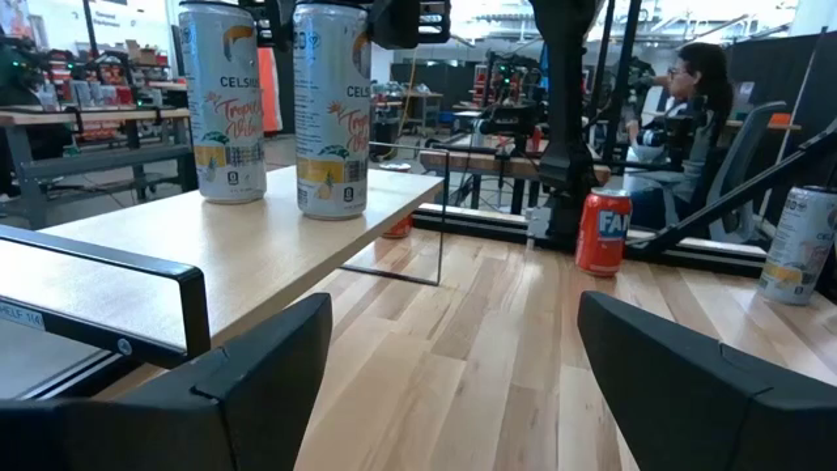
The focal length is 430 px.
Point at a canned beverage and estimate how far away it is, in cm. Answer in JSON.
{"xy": [803, 241], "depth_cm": 53.0}
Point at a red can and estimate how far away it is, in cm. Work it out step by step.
Position in the image: (606, 217)
Edge pixels: (595, 275), (611, 190)
Span in the image = sqrt((611 - 595)^2 + (275 - 190)^2) = 86 px
Physical span: about 12.8 cm
Distance = focal length * physical span / span in the image = 430 * 12.8 / 86 = 64.0 cm
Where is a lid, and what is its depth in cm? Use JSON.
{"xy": [606, 191], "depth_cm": 63.6}
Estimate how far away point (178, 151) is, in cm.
324.0
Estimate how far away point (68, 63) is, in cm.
274.9
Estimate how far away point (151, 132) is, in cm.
330.6
